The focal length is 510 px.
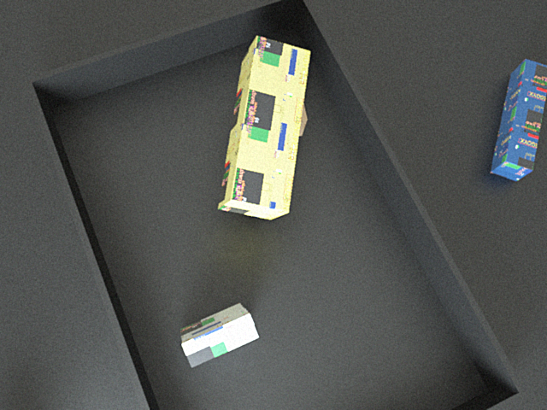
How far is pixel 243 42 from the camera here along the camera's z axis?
0.777 metres

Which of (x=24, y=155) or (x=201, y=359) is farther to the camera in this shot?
(x=24, y=155)

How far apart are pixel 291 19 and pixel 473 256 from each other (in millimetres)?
436

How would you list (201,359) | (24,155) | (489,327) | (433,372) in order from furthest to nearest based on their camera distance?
(24,155) > (433,372) > (489,327) > (201,359)

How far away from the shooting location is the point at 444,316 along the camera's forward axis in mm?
680

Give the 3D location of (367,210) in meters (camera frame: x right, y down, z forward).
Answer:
(0.130, 0.008, 0.715)

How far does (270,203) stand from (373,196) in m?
0.192

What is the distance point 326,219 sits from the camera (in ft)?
2.317

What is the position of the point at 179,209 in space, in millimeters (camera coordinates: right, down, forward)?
(-128, 6, 692)

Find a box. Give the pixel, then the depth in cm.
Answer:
[218, 334], 57.2 cm

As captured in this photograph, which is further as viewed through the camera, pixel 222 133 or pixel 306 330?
pixel 222 133

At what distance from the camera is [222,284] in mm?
667

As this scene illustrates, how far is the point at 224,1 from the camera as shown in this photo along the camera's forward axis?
80.4cm

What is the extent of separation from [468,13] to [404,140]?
261 millimetres

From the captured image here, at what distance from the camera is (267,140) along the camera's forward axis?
0.607m

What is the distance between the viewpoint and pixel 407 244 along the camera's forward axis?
70.5 centimetres

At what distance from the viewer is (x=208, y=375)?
631 millimetres

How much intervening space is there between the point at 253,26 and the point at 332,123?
183 mm
